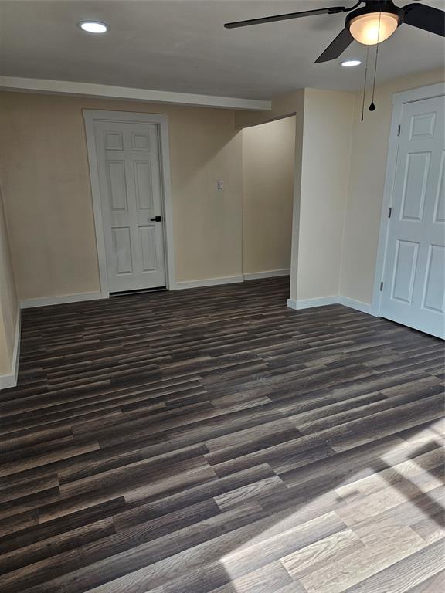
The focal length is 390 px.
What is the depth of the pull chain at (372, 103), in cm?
153.5
